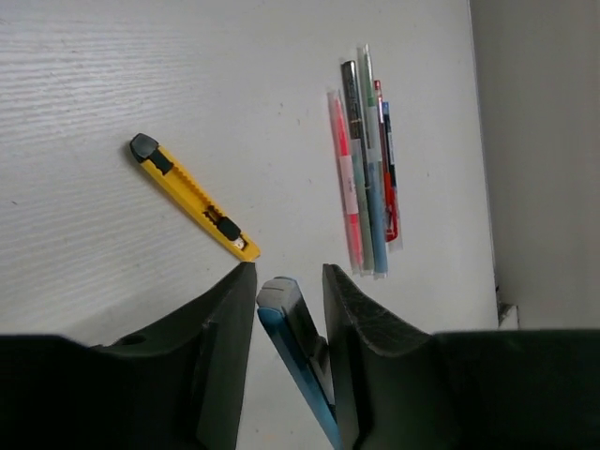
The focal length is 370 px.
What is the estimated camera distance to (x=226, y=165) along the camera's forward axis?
226 millimetres

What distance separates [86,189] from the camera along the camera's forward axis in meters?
0.172

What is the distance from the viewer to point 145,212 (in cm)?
19.2

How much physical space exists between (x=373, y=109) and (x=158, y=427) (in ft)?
1.016

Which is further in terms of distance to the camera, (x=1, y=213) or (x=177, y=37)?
(x=177, y=37)

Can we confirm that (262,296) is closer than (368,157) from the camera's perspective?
Yes

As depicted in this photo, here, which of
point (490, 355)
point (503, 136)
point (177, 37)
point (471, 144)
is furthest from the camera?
point (503, 136)

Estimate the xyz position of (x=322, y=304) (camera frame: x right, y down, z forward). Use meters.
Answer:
(0.015, 0.059, 0.293)

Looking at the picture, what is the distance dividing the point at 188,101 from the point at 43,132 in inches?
2.95

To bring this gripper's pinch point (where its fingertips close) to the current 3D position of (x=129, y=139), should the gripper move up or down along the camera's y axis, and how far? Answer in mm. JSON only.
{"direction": "up", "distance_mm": 62}

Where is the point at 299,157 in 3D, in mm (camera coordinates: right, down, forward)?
(-2, -54, 271)

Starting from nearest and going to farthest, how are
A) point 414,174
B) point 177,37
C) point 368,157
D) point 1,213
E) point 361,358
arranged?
point 361,358
point 1,213
point 177,37
point 368,157
point 414,174

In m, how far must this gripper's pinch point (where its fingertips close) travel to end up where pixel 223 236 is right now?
0.084

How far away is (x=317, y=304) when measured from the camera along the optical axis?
29.0 cm

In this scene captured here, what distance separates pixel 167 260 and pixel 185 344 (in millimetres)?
143

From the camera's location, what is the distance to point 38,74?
0.157m

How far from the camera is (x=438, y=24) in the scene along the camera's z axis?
426 millimetres

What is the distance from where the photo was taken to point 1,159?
15.0 cm

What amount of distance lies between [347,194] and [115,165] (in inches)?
7.09

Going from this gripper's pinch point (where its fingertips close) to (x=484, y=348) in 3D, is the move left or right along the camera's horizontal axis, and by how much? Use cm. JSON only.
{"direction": "right", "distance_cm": 2.2}

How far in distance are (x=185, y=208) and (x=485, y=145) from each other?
0.557 m

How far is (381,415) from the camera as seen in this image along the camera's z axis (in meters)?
0.060

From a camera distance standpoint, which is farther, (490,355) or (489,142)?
(489,142)

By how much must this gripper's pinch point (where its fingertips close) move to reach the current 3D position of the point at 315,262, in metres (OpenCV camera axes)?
(0.016, 0.008, 0.137)

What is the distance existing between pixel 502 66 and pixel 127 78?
562 millimetres

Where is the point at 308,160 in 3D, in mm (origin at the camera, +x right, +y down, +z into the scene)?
(5, -53, 278)

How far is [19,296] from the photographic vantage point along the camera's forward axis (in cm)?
15.5
